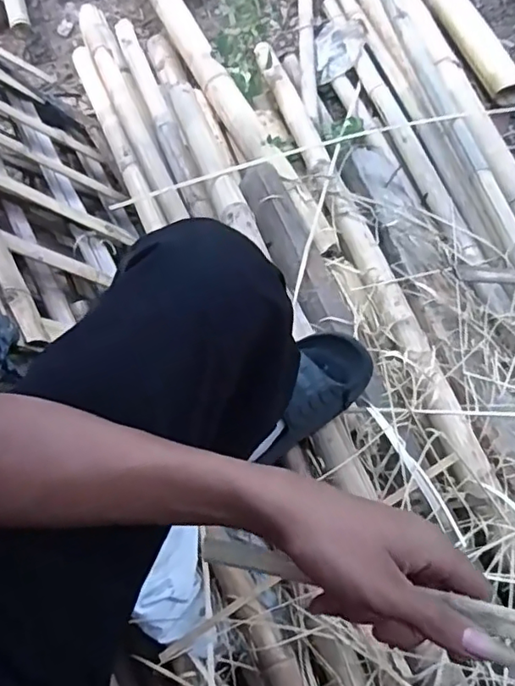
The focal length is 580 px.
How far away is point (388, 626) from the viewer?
0.329 m

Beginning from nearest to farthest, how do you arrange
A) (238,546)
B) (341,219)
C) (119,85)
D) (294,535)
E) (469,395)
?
(294,535) → (238,546) → (469,395) → (341,219) → (119,85)

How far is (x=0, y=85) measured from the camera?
114.7 cm

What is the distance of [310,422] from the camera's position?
0.749 m

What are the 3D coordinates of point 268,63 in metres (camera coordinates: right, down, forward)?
(0.024, -0.629, 1.308)

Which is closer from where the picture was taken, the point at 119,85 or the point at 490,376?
the point at 490,376

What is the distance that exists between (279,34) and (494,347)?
1.003 meters

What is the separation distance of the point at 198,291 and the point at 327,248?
680 mm

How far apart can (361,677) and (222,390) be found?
0.448 m

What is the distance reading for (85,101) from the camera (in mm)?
1380

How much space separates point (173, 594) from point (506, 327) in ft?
2.197

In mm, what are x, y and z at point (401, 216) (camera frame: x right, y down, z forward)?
(269, -238, 1088)

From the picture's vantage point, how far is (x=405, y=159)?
1.196m

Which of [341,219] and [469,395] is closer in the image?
[469,395]

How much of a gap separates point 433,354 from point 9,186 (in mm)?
692

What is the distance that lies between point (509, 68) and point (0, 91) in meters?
1.100

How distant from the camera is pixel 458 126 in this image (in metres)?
1.118

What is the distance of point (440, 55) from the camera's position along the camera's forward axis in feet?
4.352

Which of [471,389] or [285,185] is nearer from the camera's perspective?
[471,389]

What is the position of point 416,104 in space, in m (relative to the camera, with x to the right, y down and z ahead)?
(0.351, -0.527, 1.282)

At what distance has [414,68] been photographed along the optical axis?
128.3 centimetres

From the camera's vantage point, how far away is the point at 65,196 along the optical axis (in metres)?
1.054

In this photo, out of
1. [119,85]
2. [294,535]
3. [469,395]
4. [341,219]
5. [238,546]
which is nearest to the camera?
[294,535]
